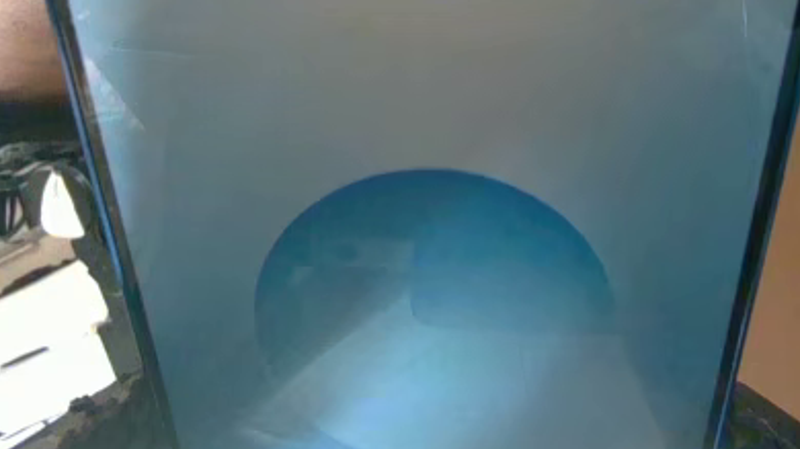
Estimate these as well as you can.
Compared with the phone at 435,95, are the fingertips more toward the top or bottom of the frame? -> Bottom
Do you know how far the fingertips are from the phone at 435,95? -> About 50 mm
